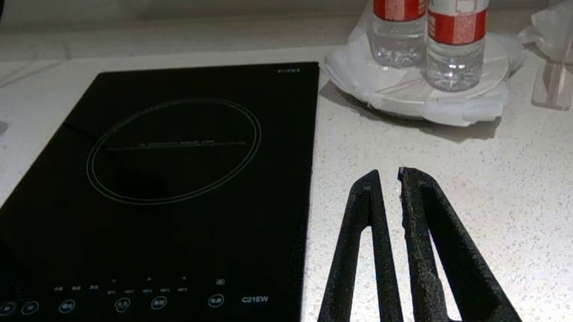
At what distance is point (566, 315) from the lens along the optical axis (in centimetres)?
32.5

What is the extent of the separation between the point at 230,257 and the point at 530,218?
0.271 metres

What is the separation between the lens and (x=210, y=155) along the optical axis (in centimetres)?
52.7

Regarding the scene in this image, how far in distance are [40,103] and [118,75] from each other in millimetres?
101

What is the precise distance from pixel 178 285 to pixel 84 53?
478mm

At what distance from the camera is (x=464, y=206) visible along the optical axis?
1.391 ft

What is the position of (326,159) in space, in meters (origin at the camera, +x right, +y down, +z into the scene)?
(0.043, -0.002, 0.503)

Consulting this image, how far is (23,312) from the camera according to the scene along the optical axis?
40.2 centimetres

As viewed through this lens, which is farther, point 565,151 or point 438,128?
point 438,128

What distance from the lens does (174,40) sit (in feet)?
2.370

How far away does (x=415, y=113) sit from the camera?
0.505m

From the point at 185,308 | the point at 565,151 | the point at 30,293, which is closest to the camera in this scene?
the point at 185,308

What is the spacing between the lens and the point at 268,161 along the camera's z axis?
1.663ft

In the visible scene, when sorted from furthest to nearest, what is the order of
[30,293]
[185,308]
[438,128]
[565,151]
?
[438,128] > [565,151] > [30,293] > [185,308]

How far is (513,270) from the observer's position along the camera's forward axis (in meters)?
0.363

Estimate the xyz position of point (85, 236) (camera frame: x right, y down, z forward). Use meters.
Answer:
(-0.181, 0.070, 0.459)

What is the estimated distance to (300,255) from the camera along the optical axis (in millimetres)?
402

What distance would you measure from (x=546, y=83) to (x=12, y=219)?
1.973 ft

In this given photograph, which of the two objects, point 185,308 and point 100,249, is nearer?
point 185,308

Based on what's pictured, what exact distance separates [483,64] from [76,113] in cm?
49.7

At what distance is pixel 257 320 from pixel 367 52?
34.1 cm

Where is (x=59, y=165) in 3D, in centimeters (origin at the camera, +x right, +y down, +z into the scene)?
(-24.2, 0.6, 55.3)
